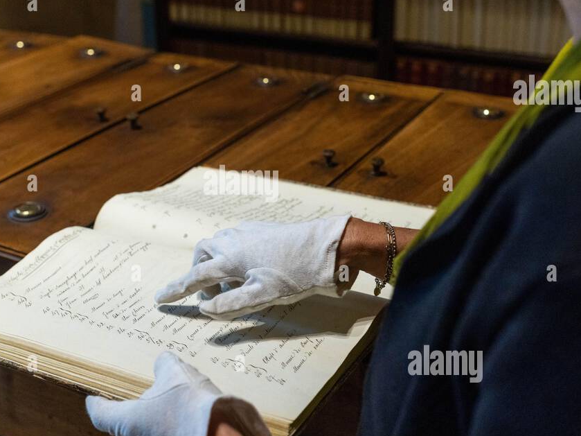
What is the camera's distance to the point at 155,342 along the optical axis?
2.82 feet

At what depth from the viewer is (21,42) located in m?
2.20

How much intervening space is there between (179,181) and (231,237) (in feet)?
1.29

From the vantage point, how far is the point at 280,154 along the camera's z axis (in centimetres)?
146

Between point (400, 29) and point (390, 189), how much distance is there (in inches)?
85.2

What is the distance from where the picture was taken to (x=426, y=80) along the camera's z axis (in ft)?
11.0

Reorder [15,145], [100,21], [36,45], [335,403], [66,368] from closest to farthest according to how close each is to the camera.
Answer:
1. [66,368]
2. [335,403]
3. [15,145]
4. [36,45]
5. [100,21]

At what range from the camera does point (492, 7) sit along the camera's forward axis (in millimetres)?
3140

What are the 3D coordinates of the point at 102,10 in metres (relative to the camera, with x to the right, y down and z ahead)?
(-0.89, -0.97, 3.82)

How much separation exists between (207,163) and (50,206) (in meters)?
0.30

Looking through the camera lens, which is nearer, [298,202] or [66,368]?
[66,368]

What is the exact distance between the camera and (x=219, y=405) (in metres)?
0.72

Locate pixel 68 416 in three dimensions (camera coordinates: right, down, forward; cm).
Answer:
(-32, 29, 119)

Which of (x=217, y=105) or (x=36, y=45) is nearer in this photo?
(x=217, y=105)

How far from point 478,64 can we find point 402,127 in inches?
71.7

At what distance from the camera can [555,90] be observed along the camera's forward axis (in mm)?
541

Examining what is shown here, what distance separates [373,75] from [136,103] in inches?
73.9

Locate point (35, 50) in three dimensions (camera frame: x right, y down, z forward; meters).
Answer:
(-0.67, -0.44, 2.13)

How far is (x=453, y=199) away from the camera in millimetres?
612

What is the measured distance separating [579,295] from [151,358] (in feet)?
1.55

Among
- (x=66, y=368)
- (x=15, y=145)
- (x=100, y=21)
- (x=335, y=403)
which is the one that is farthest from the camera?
(x=100, y=21)

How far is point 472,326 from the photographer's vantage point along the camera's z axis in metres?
0.54
